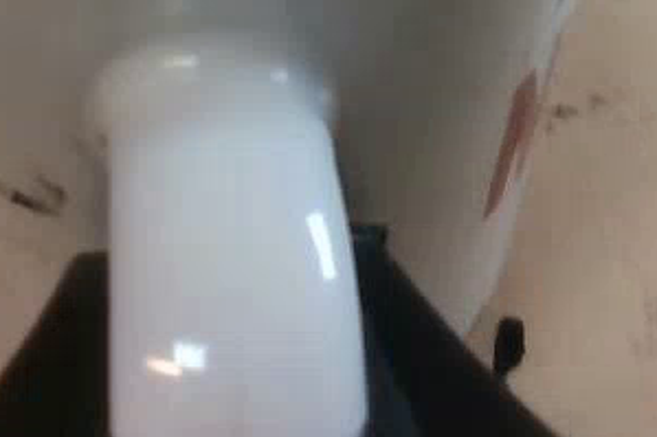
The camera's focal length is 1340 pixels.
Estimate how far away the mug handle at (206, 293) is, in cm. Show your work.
Actual span ≈ 1.6 cm
Opposite edges: (111, 298), (354, 286)
Span in the image = √((354 - 111)² + (298 - 286)²) = 243 px
Distance from the camera = focal length × actual span / span in the image = 1340 × 1.6 / 243 = 8.8 cm
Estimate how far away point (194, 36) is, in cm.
10.5
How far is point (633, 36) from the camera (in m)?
0.22
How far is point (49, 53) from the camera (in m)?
0.11
